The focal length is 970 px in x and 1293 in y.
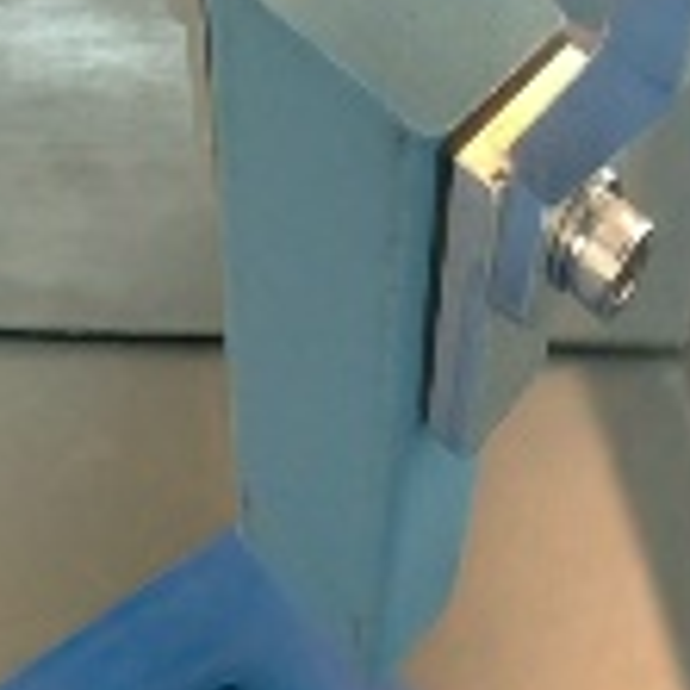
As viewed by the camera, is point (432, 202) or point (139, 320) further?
point (139, 320)

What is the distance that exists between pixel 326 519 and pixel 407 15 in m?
0.069

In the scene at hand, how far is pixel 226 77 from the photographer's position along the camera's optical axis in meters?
0.131

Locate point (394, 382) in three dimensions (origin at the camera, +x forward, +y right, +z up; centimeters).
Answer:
(13.6, 0.7, -0.4)

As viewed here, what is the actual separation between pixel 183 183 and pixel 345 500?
7.71 inches

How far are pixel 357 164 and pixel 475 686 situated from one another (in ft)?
0.617

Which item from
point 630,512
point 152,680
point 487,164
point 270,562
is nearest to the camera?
point 487,164

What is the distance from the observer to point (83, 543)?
290 mm

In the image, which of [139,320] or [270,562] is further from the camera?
[139,320]

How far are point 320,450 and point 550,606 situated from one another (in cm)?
16.7

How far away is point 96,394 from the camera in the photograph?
0.322 metres

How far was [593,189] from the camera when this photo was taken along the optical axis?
11.0cm

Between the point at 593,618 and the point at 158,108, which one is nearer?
the point at 593,618

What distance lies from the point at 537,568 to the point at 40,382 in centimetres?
17.0

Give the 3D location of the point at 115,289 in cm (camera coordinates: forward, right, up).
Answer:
(33.3, -7.9, 1.4)

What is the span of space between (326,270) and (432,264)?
1.7 centimetres

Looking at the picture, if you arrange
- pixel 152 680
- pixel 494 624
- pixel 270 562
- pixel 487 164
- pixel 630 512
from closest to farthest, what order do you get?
pixel 487 164 < pixel 270 562 < pixel 152 680 < pixel 494 624 < pixel 630 512

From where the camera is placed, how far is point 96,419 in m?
0.317

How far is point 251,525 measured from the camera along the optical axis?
0.186 meters

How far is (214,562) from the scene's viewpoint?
0.232m

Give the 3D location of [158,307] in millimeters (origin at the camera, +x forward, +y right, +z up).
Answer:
(335, -64, 9)

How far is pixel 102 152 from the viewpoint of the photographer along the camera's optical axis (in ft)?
1.088

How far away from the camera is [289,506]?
0.565ft
